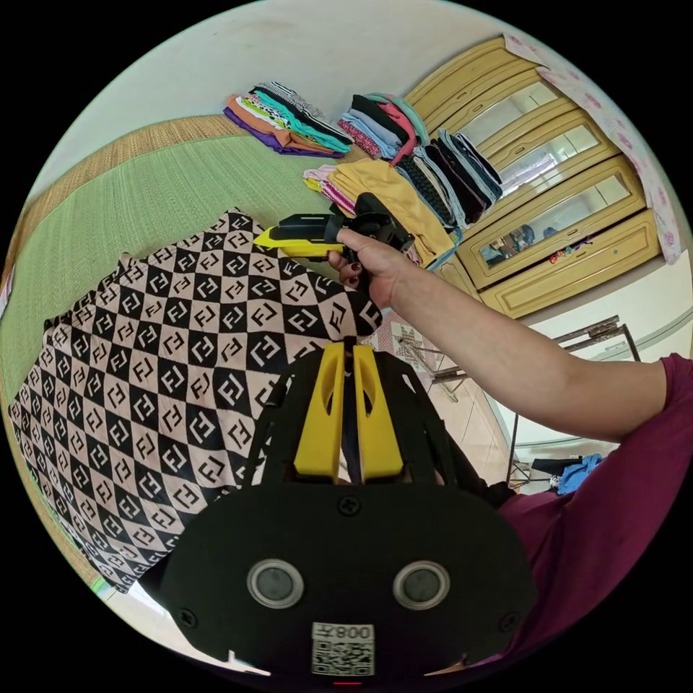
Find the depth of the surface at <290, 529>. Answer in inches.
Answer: 1.6in
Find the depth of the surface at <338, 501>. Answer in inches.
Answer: 1.9in
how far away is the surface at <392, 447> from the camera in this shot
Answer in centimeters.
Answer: 6.9cm
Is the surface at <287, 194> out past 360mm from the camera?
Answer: yes
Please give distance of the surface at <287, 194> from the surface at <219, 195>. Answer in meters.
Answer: 0.193m
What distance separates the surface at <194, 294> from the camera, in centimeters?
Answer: 23.9cm
